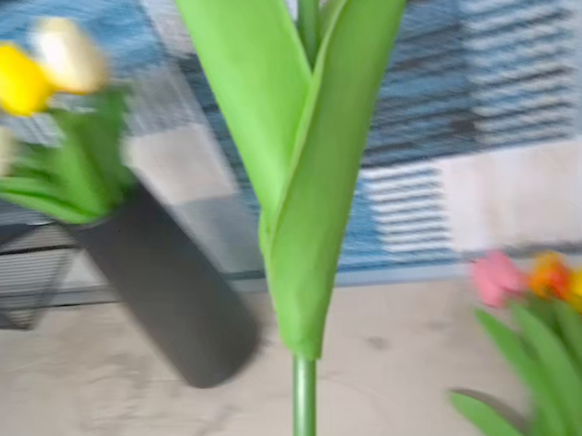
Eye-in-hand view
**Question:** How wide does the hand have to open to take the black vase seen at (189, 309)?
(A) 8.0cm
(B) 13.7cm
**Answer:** (A)

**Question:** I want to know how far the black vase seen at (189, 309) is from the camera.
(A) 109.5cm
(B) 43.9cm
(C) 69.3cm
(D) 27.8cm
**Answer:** (B)

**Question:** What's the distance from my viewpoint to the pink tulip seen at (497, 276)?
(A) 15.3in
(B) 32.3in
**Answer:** (A)

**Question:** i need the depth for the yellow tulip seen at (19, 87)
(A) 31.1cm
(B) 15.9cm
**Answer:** (A)

